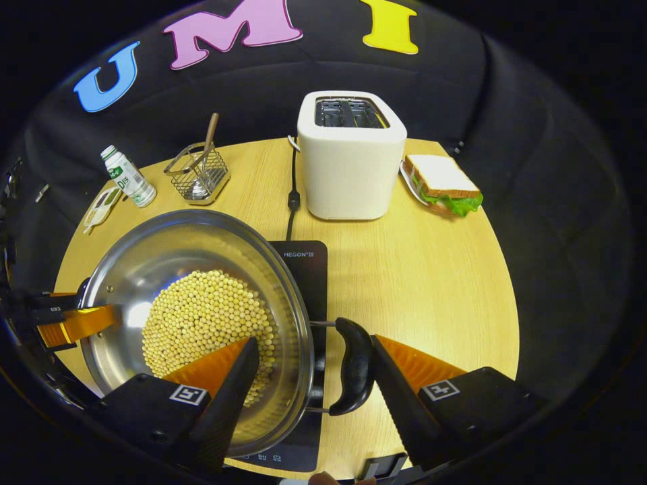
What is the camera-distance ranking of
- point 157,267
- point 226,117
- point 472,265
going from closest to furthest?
point 157,267, point 472,265, point 226,117

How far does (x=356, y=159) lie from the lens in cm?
21.2

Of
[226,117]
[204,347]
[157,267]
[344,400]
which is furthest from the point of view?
[226,117]

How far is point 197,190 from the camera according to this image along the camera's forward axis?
0.35 m

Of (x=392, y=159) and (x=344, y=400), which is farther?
(x=392, y=159)

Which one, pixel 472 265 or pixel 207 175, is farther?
pixel 207 175

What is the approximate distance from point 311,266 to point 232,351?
138mm

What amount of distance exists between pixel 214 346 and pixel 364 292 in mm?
187

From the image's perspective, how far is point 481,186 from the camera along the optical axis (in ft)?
2.10

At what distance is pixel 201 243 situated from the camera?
201 mm

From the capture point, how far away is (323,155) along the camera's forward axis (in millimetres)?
210

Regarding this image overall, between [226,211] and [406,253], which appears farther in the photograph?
[226,211]

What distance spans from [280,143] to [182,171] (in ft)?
0.93

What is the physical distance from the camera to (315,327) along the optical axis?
0.642 feet

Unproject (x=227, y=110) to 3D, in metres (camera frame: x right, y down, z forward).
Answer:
(-0.279, -0.457, 0.489)

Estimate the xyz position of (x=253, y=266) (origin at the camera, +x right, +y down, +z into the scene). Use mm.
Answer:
(-64, 25, 189)

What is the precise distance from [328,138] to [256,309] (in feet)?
0.66

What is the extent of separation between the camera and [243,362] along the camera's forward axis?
105 millimetres

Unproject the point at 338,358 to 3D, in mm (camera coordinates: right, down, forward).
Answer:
(18, 141, 203)

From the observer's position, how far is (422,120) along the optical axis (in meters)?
0.56

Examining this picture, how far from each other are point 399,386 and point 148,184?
24.22 inches

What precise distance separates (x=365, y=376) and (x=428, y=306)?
0.17m

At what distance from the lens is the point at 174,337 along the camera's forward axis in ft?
0.57
